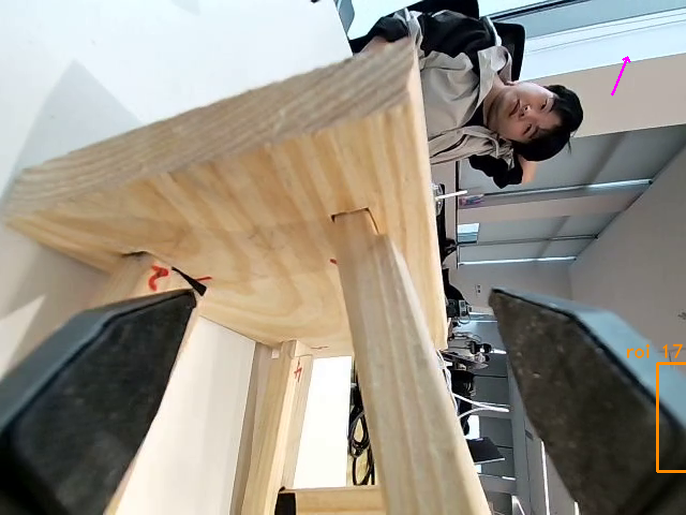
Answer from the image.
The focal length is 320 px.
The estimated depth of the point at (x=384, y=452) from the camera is 6.2cm.
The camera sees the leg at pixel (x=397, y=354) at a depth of 7.0cm.
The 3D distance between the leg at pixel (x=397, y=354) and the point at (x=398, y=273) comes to 2.1cm.
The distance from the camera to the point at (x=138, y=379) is 7.2cm.
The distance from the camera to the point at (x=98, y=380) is 6.0cm.
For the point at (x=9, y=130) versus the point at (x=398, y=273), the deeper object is the point at (x=9, y=130).
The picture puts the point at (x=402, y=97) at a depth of 6.2cm.
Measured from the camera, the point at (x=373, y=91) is 6.6cm away.
